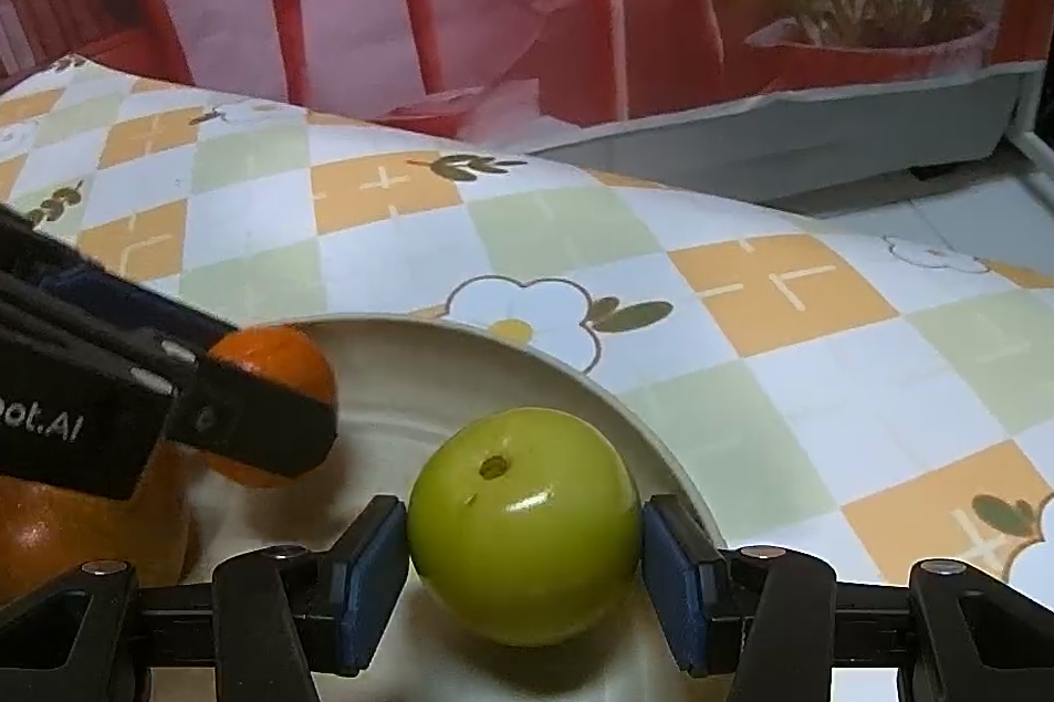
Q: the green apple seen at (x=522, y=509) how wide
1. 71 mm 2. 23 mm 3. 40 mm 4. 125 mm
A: 3. 40 mm
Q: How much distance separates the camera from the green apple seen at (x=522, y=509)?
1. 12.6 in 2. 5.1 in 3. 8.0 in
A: 2. 5.1 in
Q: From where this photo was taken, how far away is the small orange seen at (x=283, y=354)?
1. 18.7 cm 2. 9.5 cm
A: 1. 18.7 cm
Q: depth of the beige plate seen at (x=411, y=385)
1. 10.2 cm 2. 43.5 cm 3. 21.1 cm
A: 3. 21.1 cm
